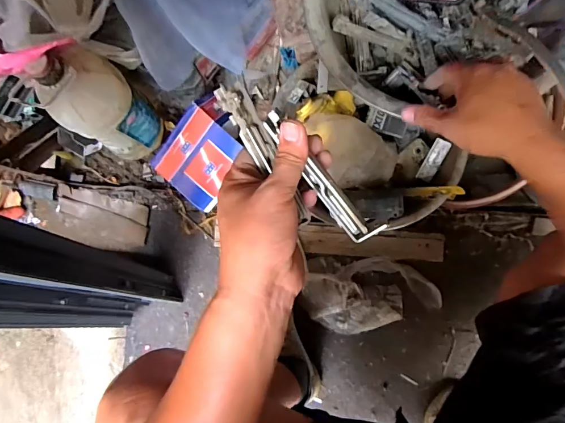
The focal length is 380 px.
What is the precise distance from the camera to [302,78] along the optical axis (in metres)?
0.767

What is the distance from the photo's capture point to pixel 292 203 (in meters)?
0.296

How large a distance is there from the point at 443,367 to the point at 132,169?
822mm

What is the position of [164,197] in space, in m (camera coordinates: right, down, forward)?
(-0.274, -0.034, 0.889)

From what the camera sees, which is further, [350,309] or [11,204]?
[11,204]

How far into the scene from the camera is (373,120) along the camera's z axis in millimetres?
738

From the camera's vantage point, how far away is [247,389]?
285 mm

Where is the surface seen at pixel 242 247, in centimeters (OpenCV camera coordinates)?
(-3.0, 2.7, 28.3)

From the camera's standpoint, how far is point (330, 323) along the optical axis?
822 mm

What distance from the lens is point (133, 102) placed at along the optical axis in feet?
2.422

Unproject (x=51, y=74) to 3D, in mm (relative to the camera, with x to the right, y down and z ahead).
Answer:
(-364, -217, 602)

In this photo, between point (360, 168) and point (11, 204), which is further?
point (11, 204)

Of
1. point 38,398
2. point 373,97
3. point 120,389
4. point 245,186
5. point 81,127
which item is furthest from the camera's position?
point 38,398

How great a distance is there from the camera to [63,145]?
2.947 feet

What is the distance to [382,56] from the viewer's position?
24.50 inches

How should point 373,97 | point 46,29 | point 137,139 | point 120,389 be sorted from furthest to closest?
1. point 137,139
2. point 46,29
3. point 373,97
4. point 120,389

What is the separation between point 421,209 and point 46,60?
0.666 metres

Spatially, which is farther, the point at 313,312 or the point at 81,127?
the point at 313,312

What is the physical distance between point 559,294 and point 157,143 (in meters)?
0.791

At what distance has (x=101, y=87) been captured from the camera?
66.0 cm

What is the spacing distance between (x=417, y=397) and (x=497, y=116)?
0.655 m

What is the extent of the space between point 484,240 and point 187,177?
25.56 inches

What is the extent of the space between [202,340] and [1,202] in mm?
913
